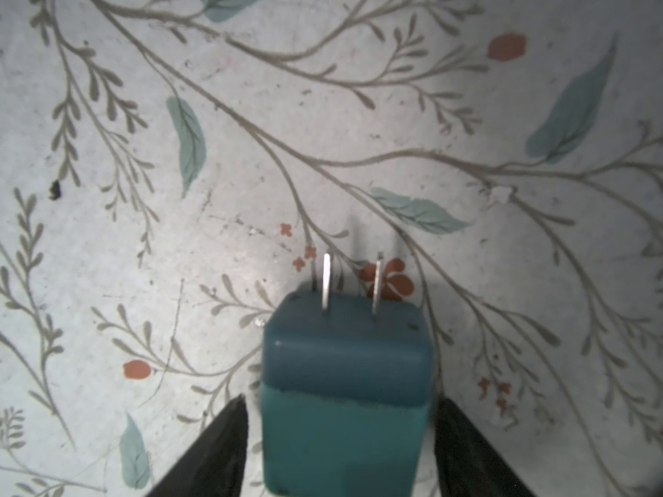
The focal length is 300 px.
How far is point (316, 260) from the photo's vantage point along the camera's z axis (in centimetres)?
9.3

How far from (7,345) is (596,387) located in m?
0.200

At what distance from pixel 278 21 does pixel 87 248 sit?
0.091 m

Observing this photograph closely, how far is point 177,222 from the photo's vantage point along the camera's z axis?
0.317 feet

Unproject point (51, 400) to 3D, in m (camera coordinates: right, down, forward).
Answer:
(-0.104, 0.053, 0.116)

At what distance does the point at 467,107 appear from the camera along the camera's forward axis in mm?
79

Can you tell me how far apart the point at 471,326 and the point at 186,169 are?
3.83 inches

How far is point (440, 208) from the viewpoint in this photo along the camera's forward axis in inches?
3.34

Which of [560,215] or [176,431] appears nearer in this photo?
[560,215]

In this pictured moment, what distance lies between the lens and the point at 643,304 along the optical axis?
0.268 ft

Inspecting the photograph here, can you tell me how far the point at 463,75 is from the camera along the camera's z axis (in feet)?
0.256

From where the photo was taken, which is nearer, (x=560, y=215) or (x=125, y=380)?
(x=560, y=215)

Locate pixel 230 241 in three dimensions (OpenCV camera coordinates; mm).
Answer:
(-31, -2, 95)

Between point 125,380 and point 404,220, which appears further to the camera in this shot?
point 125,380

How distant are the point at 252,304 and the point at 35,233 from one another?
0.077 metres

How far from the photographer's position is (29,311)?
111 millimetres

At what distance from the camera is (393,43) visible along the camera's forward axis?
79mm

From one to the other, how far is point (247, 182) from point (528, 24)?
85 millimetres

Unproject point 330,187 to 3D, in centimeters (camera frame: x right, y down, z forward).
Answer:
(0.0, -1.7, 8.8)

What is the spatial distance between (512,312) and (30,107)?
0.523 ft

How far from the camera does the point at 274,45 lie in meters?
0.083
